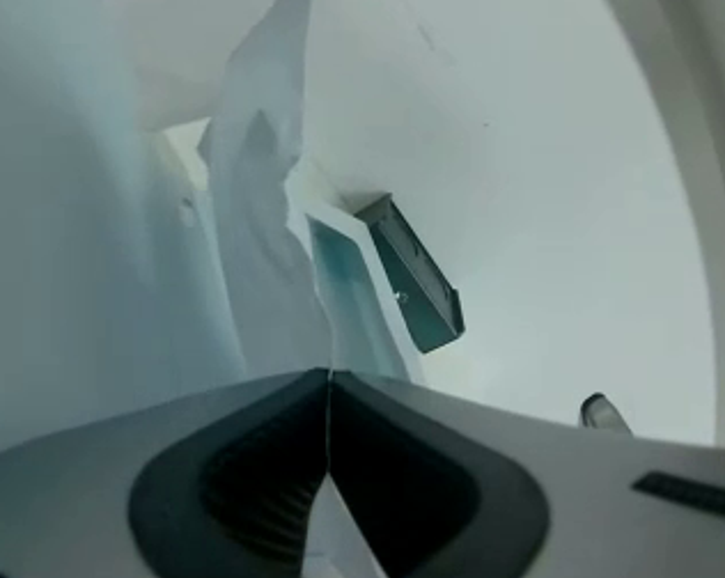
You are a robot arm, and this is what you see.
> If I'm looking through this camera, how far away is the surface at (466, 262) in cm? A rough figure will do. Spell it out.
sixty-seven centimetres
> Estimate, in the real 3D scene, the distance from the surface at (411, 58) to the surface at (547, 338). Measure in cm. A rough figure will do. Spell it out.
sixty-four centimetres
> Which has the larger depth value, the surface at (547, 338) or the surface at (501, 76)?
the surface at (547, 338)
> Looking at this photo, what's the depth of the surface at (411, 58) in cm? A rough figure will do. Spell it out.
forty-seven centimetres
